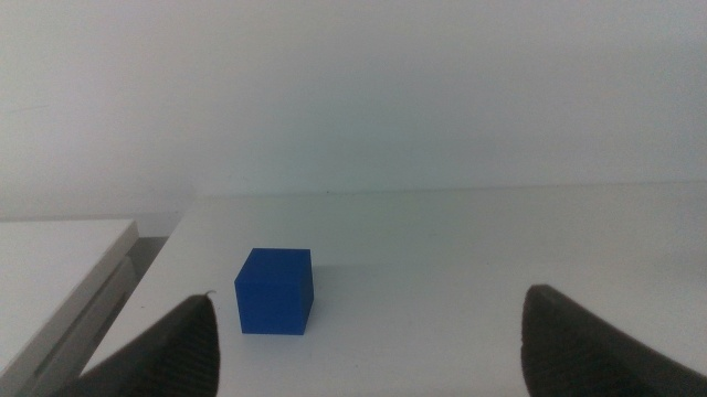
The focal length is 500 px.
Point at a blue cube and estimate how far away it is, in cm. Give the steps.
Position in the image: (273, 282)
Endpoints: (272, 333), (275, 249)
Size in pixels = √((275 − 272)² + (333 − 249)²) = 84 px
Real size ≈ 6.8 cm
Depth = focal length × real size / size in pixels = 500 × 6.8 / 84 = 40.5 cm
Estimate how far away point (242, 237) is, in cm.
55.8
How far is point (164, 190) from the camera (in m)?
0.644
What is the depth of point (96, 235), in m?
0.567
